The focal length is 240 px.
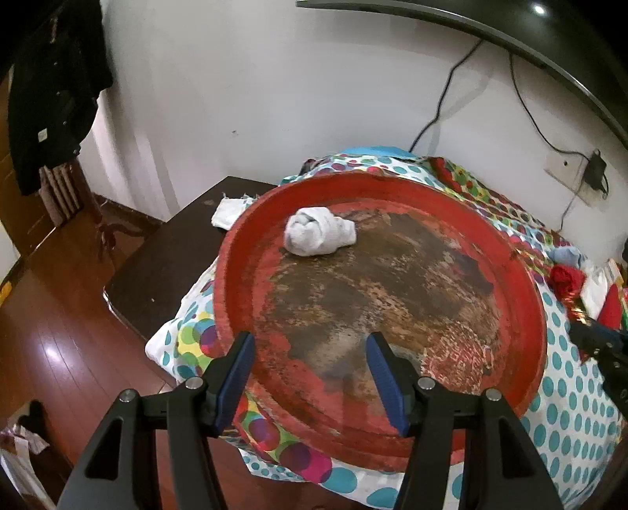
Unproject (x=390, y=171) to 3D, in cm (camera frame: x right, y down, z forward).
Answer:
(12.6, -15.5, 33.9)

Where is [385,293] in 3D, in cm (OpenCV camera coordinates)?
(7.0, 2.1, 21.5)

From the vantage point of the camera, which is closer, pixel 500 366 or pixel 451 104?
pixel 500 366

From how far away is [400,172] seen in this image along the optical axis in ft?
1.109

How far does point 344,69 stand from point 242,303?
46.2cm

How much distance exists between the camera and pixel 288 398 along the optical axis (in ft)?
0.492

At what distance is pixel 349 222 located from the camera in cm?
24.7

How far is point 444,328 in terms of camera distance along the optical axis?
0.190 m

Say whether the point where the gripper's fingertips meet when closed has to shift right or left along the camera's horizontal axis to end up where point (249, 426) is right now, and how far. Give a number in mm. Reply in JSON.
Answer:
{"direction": "left", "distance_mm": 42}

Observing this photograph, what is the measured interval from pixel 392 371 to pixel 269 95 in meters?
0.589

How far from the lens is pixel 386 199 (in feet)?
1.041

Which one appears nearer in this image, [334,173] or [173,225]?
[334,173]

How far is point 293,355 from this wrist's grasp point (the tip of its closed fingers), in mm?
53

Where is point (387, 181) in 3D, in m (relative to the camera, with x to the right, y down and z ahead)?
(0.106, -0.122, 0.302)

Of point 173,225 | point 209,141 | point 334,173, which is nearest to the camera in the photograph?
point 334,173

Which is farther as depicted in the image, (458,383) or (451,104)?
(451,104)

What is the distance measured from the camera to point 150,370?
71.8 centimetres

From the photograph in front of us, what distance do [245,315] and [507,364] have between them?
0.249 meters

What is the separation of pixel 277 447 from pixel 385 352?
0.105 m

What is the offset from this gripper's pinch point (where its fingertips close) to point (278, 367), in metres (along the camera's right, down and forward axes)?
(-0.022, 0.037, 0.035)

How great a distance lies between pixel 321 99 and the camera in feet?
1.355

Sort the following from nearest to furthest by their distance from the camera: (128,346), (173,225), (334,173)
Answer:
(334,173) < (173,225) < (128,346)

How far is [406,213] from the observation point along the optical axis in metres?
0.304

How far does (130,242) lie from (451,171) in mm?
1398

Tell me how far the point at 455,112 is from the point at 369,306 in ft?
1.332

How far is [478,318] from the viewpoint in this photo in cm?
19.6

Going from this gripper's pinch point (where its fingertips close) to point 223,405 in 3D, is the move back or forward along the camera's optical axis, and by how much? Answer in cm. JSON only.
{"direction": "back", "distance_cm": 6.2}
